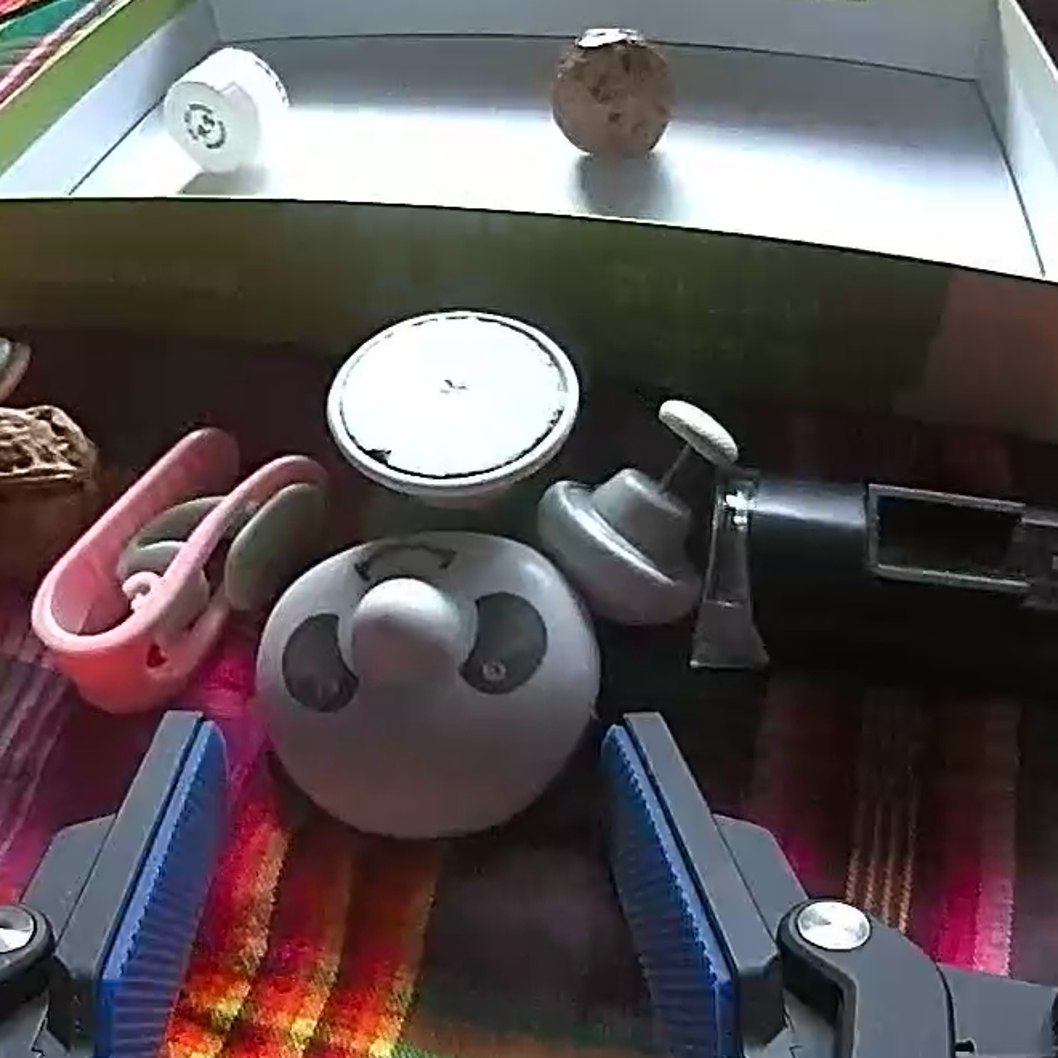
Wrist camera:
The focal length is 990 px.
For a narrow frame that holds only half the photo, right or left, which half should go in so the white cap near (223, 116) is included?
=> Left
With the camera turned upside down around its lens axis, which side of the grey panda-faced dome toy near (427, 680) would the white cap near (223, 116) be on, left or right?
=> Right
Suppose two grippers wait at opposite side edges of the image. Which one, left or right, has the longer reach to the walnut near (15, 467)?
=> Right
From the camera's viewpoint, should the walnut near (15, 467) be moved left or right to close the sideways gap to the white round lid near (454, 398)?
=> Right
